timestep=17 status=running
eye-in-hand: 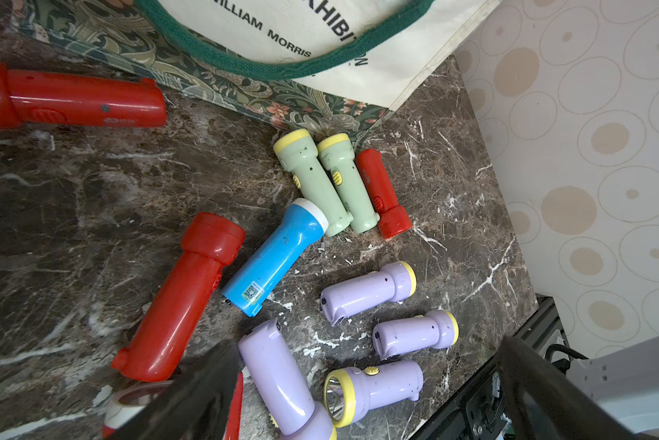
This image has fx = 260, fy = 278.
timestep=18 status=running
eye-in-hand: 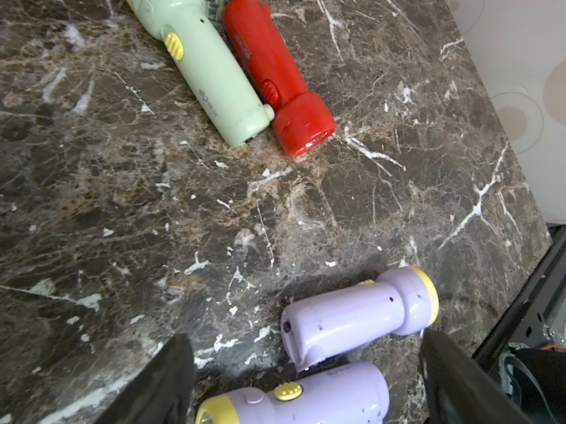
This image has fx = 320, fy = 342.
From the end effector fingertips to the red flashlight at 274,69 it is 19 cm.
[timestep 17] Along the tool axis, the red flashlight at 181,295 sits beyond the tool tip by 9 cm.
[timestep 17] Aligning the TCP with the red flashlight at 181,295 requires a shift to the left.
